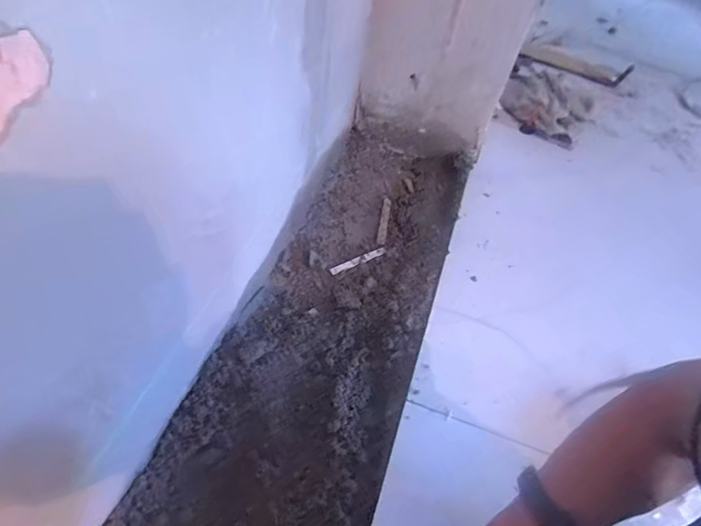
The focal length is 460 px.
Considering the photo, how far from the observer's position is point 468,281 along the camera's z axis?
2.633ft

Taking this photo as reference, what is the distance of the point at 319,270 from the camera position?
0.83 meters

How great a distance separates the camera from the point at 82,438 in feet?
1.40

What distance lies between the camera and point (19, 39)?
24.0 cm

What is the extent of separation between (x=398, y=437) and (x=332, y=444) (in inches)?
3.60

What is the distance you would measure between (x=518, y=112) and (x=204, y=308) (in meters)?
0.86

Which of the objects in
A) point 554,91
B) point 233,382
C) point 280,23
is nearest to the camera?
point 280,23

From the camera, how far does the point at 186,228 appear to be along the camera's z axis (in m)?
0.47

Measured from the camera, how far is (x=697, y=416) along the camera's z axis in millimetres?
304

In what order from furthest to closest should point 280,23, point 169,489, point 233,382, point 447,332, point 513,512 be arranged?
point 447,332
point 233,382
point 169,489
point 280,23
point 513,512

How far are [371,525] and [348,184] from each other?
645mm

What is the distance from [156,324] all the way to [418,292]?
44.5cm

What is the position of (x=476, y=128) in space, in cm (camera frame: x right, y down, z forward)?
(25.7, -27.6, 93.2)

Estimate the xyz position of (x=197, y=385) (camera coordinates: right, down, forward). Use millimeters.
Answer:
(-215, 173, 642)

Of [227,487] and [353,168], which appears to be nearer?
[227,487]

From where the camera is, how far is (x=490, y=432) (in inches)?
25.51

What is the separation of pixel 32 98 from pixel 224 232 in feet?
1.00

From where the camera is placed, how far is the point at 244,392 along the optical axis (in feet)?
2.14

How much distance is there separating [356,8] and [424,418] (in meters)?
0.66

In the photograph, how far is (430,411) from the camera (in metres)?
0.65

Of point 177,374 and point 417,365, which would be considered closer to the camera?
point 177,374

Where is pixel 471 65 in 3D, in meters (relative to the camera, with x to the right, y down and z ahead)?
(0.228, -0.371, 0.857)

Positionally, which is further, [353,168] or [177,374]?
[353,168]
